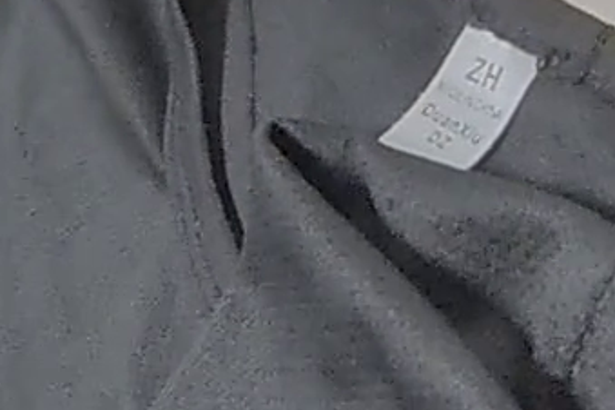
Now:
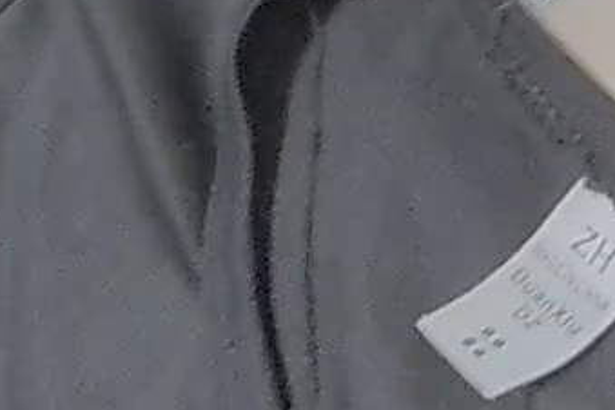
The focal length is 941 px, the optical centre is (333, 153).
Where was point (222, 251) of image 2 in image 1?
[181, 150]
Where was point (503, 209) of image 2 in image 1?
[409, 62]
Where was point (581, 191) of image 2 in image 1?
[469, 32]
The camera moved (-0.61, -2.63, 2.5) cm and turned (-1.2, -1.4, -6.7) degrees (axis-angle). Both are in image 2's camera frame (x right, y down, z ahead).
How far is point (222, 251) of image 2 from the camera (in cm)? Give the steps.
Same point in image 1: (181, 150)
Lens distortion: small
Corrected for the turn = (181, 150) rotated by (1.2, 1.4, 6.7) degrees = (207, 114)
Parallax in y = 114 − 251 = -137 px
Pixels from centre = 114 − 153 = -39 px
Depth = (focal length × move down − pixels from centre × move ahead) ÷ parallax = (941 × (-2.63) − (-39) × 2.5) ÷ (-137) = (-2474.83 − (-97.5)) ÷ (-137) = -2377.33 ÷ (-137) = 17.4 cm
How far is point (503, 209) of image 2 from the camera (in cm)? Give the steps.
Same point in image 1: (409, 62)
Lens distortion: small
Corrected for the turn = (409, 62) rotated by (1.2, 1.4, 6.7) degrees = (444, 53)
Parallax in y = 53 − 209 = -156 px
Pixels from centre = 53 − 153 = -100 px
Depth = (focal length × move down − pixels from centre × move ahead) ÷ parallax = (941 × (-2.63) − (-100) × 2.5) ÷ (-156) = (-2474.83 − (-250)) ÷ (-156) = -2224.83 ÷ (-156) = 14.3 cm
